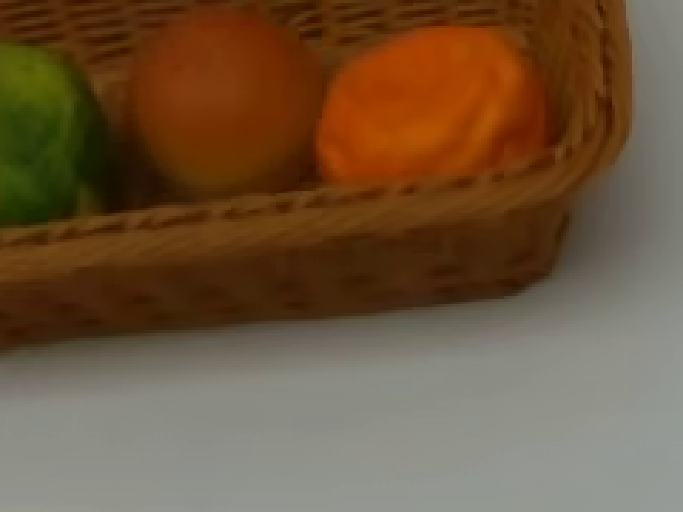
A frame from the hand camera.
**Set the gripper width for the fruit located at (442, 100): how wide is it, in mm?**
roughly 70 mm

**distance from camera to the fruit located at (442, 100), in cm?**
roughly 51.6 cm

